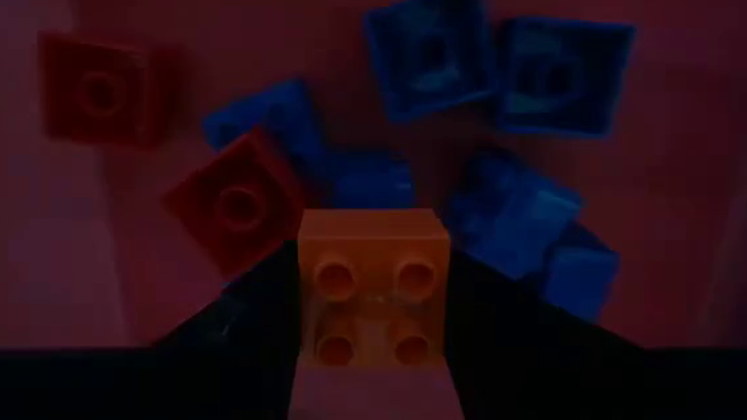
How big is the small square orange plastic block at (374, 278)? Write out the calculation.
Real size ≈ 3.4 cm
Edges: (374, 211), (374, 366)
Apparent size = 366 - 211 = 155 px
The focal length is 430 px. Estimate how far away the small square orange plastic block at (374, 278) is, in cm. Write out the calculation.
Distance from the camera = focal length × real size / apparent size = 430 × 3.4 / 155 = 9.4 cm
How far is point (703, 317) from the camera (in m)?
0.169
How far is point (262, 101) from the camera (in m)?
0.129
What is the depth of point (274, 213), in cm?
12.0
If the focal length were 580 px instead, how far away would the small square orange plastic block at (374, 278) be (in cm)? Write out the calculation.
Distance from the camera = focal length × real size / apparent size = 580 × 3.4 / 155 = 12.7 cm
